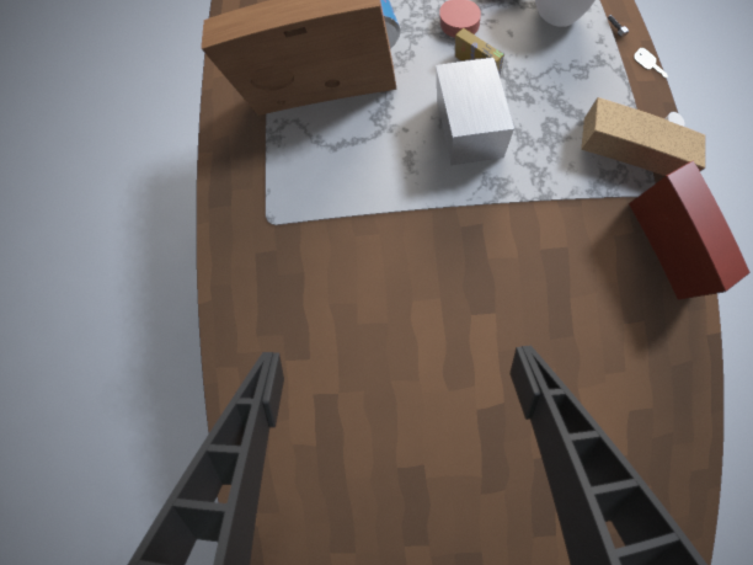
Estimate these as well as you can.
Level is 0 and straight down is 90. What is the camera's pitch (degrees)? 80
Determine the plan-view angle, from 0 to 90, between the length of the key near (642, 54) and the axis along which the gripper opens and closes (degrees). 44
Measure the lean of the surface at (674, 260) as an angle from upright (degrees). 0
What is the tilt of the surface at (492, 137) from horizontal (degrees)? 89
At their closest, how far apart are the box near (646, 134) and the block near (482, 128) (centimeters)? 8.4
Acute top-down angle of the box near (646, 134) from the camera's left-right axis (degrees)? 14
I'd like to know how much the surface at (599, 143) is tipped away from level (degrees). 90
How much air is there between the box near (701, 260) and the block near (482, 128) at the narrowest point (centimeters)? 13.8
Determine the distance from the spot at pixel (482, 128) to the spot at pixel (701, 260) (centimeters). 22.6
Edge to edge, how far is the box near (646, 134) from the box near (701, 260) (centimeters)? 2.0
